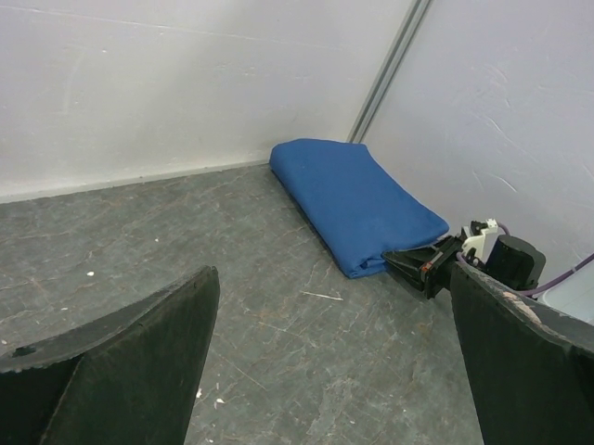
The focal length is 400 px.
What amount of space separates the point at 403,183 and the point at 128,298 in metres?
0.650

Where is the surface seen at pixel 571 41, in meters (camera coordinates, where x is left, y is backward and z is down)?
(-0.460, -0.624, -0.306)

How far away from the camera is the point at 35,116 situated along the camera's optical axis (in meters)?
0.534

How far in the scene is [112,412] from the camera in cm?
8.2

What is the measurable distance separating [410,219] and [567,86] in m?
0.352

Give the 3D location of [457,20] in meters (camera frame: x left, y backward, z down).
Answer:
(-0.317, -0.762, -0.400)

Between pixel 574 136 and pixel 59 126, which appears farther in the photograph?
pixel 574 136

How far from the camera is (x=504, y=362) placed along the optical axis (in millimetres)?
96

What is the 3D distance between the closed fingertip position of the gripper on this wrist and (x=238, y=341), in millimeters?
392

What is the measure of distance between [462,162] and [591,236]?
10.93 inches

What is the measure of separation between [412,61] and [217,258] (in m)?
0.600

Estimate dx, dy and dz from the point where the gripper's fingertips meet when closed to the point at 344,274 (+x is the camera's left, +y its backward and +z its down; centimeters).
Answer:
(-6.6, -50.7, 6.7)

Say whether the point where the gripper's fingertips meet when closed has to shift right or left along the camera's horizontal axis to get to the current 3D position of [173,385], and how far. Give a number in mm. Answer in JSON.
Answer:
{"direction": "left", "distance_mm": 46}

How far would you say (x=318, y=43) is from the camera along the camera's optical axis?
73.0 cm

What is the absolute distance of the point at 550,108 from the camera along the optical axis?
667 mm

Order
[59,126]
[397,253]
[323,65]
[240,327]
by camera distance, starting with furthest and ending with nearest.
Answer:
[323,65]
[397,253]
[59,126]
[240,327]

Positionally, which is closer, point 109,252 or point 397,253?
point 109,252

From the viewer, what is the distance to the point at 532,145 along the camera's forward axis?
0.702 meters

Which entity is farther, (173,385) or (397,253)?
(397,253)

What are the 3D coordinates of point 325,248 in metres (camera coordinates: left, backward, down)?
(-0.050, -0.688, 0.045)

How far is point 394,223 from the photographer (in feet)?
2.306

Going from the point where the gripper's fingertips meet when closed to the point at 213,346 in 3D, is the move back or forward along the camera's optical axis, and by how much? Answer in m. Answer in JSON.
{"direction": "forward", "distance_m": 0.346}

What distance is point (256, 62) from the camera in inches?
26.70

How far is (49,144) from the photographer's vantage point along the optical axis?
56.8cm

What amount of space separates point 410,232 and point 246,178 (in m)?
0.319

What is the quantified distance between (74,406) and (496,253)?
1.870 feet

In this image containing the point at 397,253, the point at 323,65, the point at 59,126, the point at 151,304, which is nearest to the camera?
the point at 151,304
